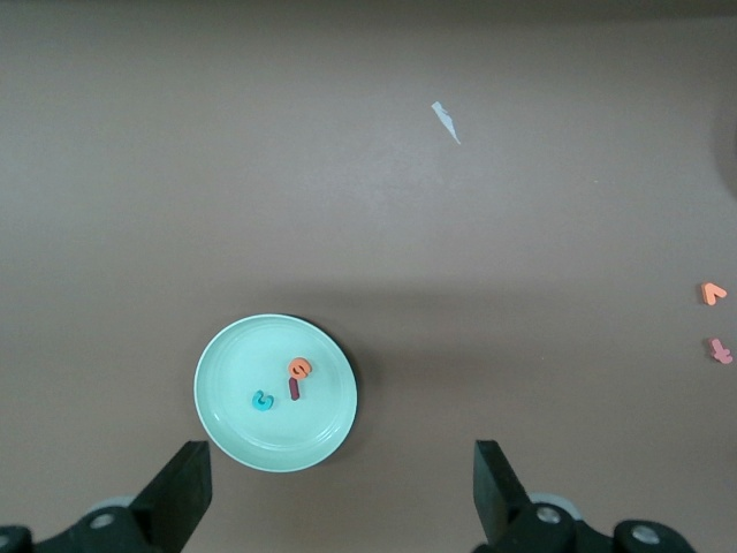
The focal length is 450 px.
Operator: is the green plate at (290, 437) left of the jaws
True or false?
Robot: true
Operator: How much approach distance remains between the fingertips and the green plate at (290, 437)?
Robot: 37.8 centimeters
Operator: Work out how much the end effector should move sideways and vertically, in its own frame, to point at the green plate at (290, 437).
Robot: left by 9.2 centimeters / down by 16.6 centimeters
